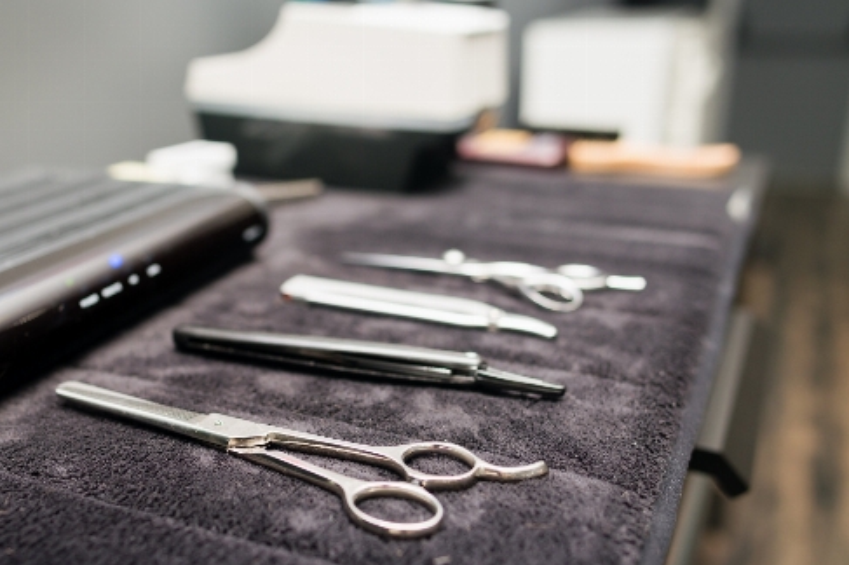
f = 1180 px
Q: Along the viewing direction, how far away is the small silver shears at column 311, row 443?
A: approximately 39.5 centimetres
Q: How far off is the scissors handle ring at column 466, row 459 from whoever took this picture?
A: approximately 39.1 centimetres
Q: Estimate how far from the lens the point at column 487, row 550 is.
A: approximately 35.5 centimetres
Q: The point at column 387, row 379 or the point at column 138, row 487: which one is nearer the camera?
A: the point at column 138, row 487
